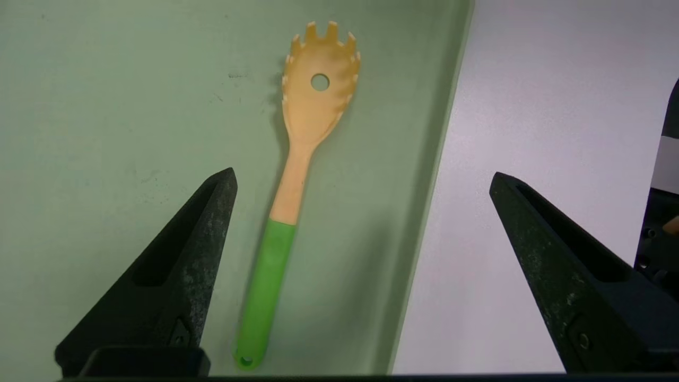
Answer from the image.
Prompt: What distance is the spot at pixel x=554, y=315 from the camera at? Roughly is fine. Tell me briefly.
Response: Looking through the camera, the spot at pixel x=554, y=315 is about 3 inches away.

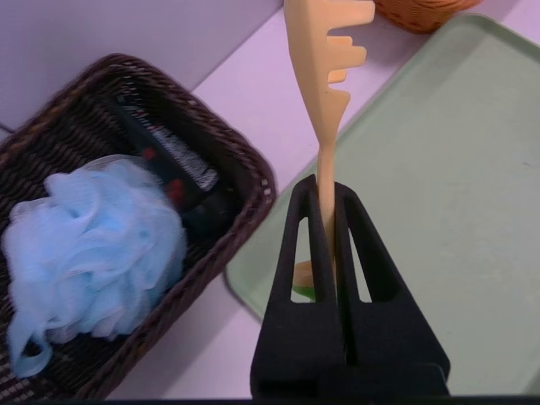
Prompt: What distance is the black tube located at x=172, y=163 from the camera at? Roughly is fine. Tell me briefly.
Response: Looking through the camera, the black tube located at x=172, y=163 is about 12 inches away.

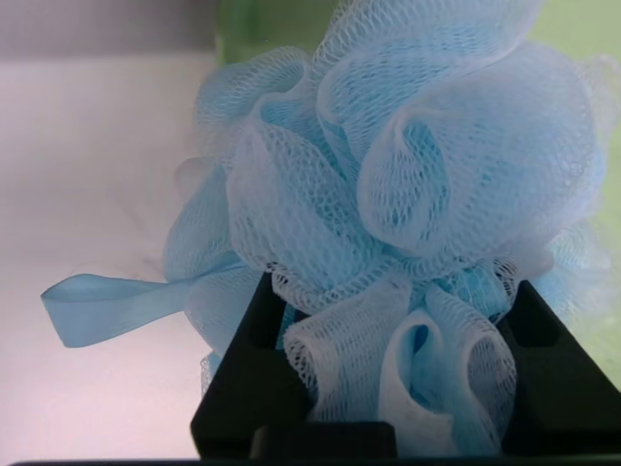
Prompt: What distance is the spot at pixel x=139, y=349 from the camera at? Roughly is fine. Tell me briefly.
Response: Looking through the camera, the spot at pixel x=139, y=349 is about 8 inches away.

